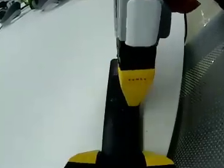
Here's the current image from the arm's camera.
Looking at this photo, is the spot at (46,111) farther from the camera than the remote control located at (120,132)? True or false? True
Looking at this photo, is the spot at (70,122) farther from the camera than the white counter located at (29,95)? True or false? False
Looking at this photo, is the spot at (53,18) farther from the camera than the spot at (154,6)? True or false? True
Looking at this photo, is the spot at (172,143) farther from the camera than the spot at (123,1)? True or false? True
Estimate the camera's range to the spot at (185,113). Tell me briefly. The spot at (185,113) sits about 14 cm away.
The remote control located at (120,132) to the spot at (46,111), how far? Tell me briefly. Looks like 10 cm.
